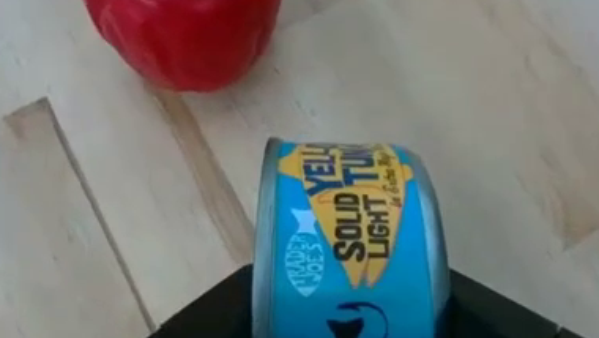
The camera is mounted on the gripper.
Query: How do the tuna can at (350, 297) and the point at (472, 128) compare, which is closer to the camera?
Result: That would be the tuna can at (350, 297).
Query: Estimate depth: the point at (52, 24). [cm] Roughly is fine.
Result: Estimated at 20 cm.
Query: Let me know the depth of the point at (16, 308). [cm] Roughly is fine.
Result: It's about 16 cm away.
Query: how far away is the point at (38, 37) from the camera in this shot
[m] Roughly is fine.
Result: About 0.20 m from the camera.
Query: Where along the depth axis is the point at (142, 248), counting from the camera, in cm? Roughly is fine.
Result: Depth: 17 cm.
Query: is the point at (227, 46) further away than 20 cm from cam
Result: no
